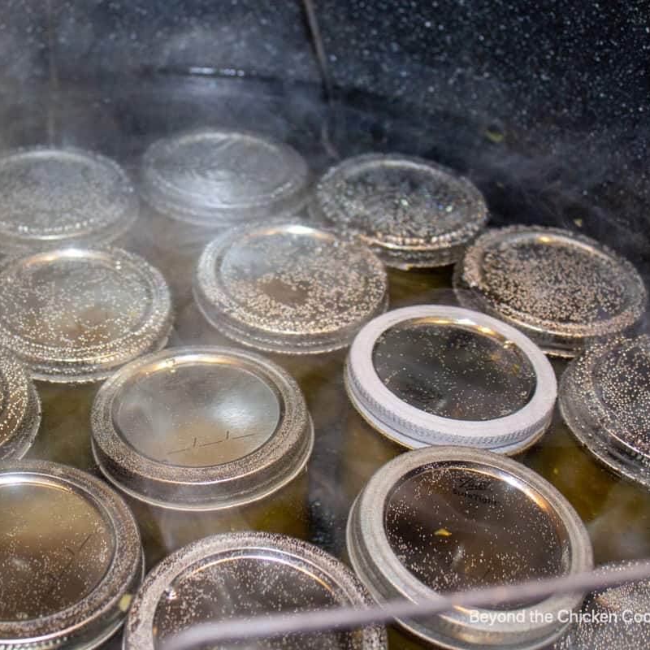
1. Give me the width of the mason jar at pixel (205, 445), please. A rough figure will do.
Approx. 0.07 m
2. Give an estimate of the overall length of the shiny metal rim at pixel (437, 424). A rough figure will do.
Approx. 0.07 m
